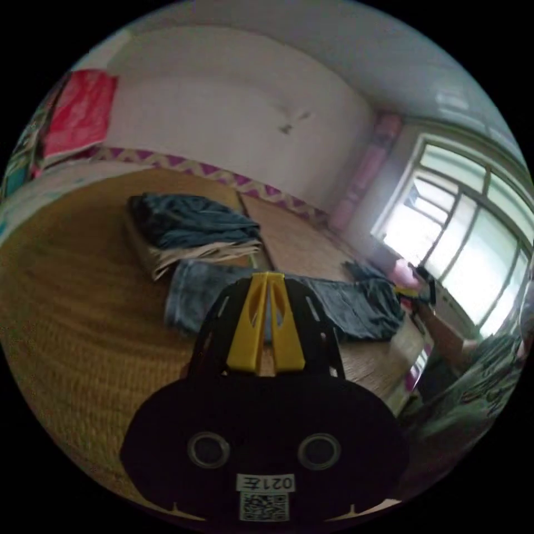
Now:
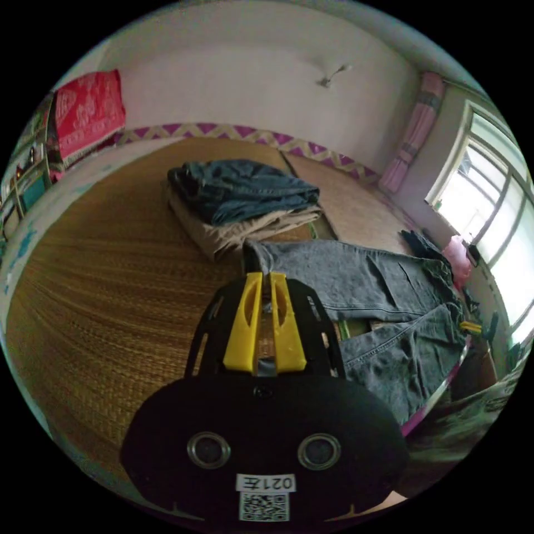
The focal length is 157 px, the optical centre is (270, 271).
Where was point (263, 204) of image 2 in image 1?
[207, 235]
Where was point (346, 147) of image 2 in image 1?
[299, 190]
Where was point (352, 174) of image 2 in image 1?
[303, 215]
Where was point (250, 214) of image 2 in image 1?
[193, 243]
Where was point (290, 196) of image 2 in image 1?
[233, 230]
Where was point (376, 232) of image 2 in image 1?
[317, 264]
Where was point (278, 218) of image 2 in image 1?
[218, 249]
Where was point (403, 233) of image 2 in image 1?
[346, 263]
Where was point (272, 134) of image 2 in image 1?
[233, 175]
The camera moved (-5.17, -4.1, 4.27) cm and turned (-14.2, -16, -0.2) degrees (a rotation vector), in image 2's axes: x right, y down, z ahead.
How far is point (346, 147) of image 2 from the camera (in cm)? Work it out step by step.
In image 1: (299, 190)
Lens distortion: too large to triangulate
Depth ≈ 157.9 cm
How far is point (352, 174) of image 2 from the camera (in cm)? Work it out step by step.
In image 1: (303, 215)
Lens distortion: too large to triangulate
Depth ≈ 186.6 cm
